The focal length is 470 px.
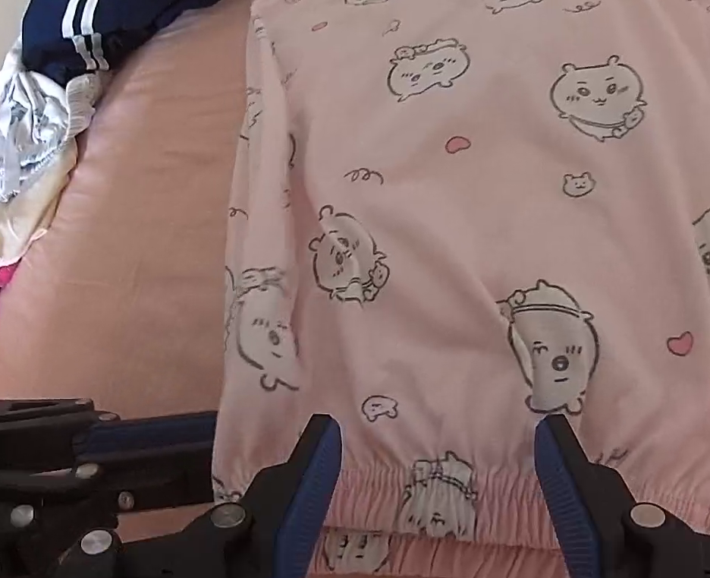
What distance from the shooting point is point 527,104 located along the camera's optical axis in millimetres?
185

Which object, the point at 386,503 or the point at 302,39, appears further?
the point at 302,39

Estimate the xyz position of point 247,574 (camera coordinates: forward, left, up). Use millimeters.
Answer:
(65, 19, -45)

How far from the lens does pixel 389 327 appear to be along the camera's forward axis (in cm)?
15.5

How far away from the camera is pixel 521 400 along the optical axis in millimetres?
141

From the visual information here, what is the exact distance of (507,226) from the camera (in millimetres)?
159

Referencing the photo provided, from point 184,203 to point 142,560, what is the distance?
0.231m

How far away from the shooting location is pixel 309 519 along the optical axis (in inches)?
3.37

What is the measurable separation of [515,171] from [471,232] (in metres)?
0.040

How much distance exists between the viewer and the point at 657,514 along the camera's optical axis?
0.061m

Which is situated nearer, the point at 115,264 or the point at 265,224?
the point at 265,224

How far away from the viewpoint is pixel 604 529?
0.064 metres

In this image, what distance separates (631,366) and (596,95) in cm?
12.0

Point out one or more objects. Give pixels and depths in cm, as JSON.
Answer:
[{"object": "bed", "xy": [153, 232], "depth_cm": 27.2}]

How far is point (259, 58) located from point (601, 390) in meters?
0.273

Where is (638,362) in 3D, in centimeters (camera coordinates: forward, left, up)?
(12.9, -9.0, -2.3)

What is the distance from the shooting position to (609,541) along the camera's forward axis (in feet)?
0.200

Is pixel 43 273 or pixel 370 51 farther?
pixel 43 273
